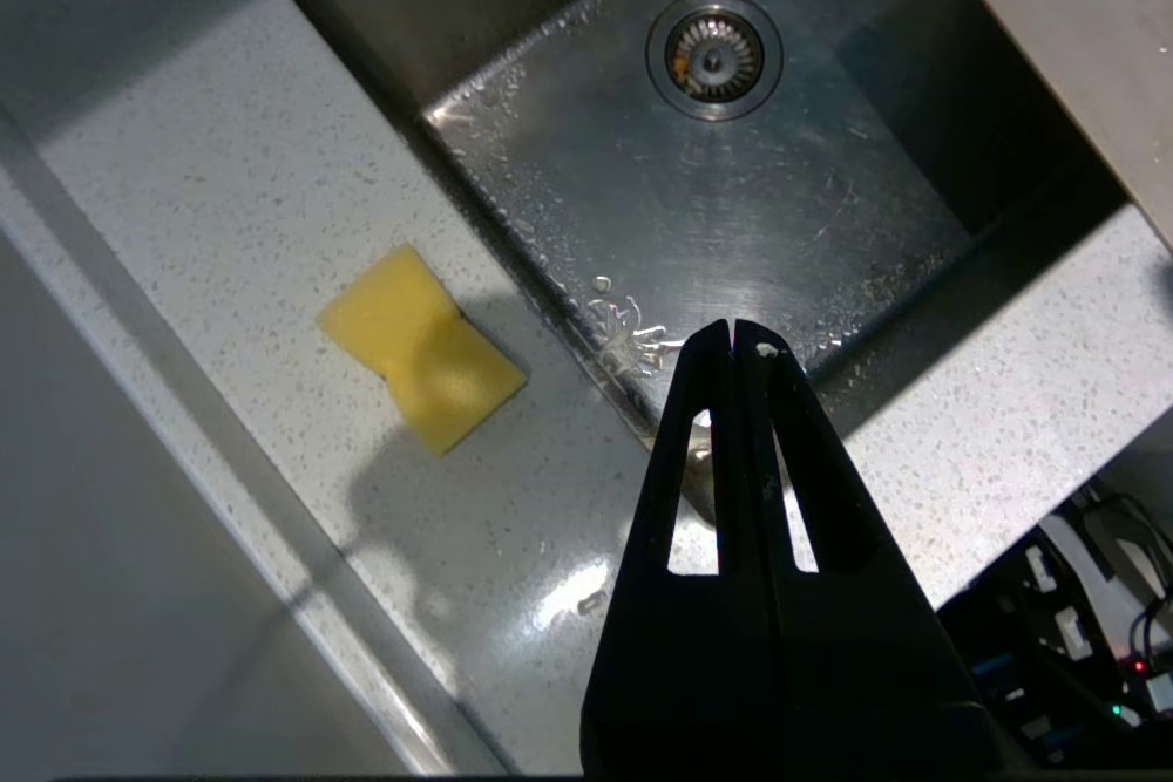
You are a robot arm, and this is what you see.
I need the width of the yellow sponge. Use centimeters.
5.2 centimetres or so.
Give the true size of the yellow sponge along its longest axis. Use centimeters.
Best guess, 9.7 centimetres.
